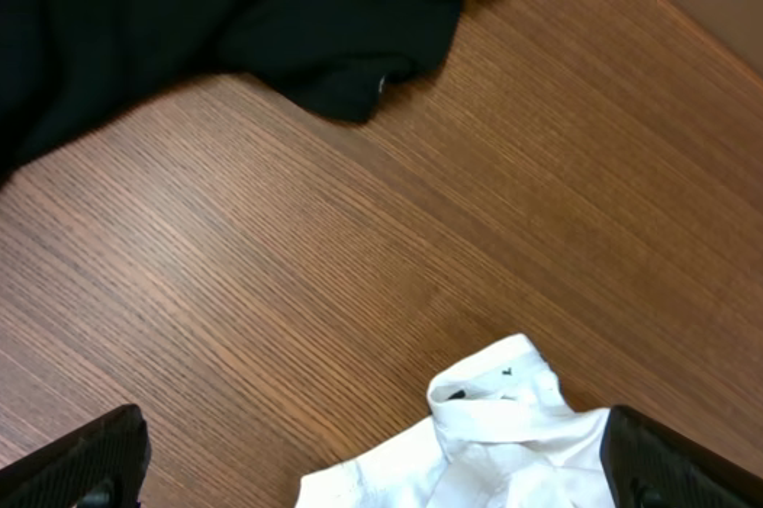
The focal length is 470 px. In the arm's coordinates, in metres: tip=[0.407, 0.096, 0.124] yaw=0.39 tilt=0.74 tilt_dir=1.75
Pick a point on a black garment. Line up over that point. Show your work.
Black garment: pixel (32, 66)
Where the gripper would land: (322, 406)
Offset right in the picture ≈ -0.142 m
Offset up in the picture ≈ 0.151 m
Picture right, in the arm's axes = (cos(yaw), sin(yaw)) = (cos(0.39), sin(0.39)) = (0.925, 0.380)
Picture up, in the arm's axes = (-sin(yaw), cos(yaw)) = (-0.380, 0.925)
Move = offset right × picture right + offset up × picture up = -0.142 × (0.925, 0.380) + 0.151 × (-0.380, 0.925) = (-0.189, 0.086) m
New position = tip + move = (0.407, 0.096) + (-0.189, 0.086) = (0.218, 0.182) m
Length of the move = √((-0.189)² + 0.086²) = 0.208 m
Already lined up (within 0.02 m)? 0.208 ≥ 0.02, so no
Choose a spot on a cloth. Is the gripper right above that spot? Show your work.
Cloth: pixel (496, 462)
Where the gripper would land: (322, 406)
Offset right in the picture ≈ 0.078 m
Offset up in the picture ≈ -0.023 m
Picture right, in the arm's axes = (cos(yaw), sin(yaw)) = (cos(0.39), sin(0.39)) = (0.925, 0.380)
Picture up, in the arm's axes = (-sin(yaw), cos(yaw)) = (-0.380, 0.925)
Move = offset right × picture right + offset up × picture up = 0.078 × (0.925, 0.380) + (-0.023) × (-0.380, 0.925) = (0.081, 0.008) m
New position = tip + move = (0.407, 0.096) + (0.081, 0.008) = (0.488, 0.104) m
Length of the move = √(0.081² + 0.008²) = 0.081 m
Lined up (within 0.02 m)? 0.081 ≥ 0.02, so no
